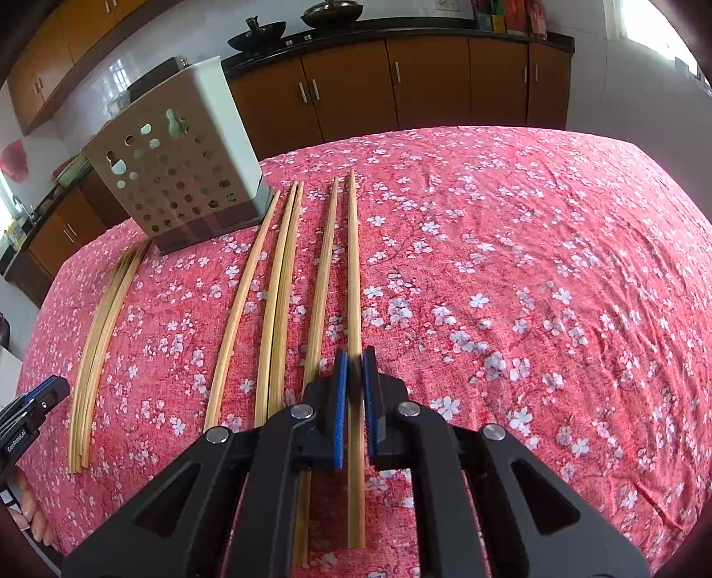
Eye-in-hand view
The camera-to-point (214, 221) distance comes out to 21 centimetres.
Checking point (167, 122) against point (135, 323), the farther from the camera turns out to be point (135, 323).
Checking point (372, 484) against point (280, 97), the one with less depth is point (372, 484).
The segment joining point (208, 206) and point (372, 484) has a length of 23 centimetres.
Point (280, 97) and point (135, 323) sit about 122 centimetres from each other.
